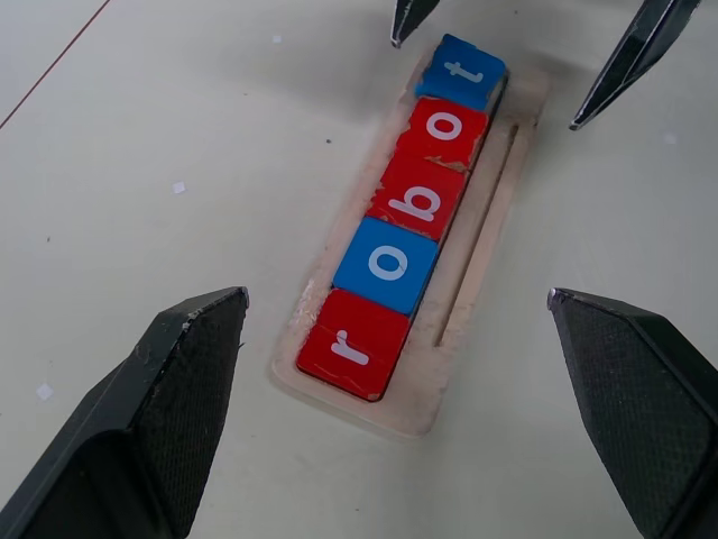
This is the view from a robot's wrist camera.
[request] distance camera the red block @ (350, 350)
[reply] Approx. 15.6cm.
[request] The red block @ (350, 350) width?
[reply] Approx. 3.2cm.
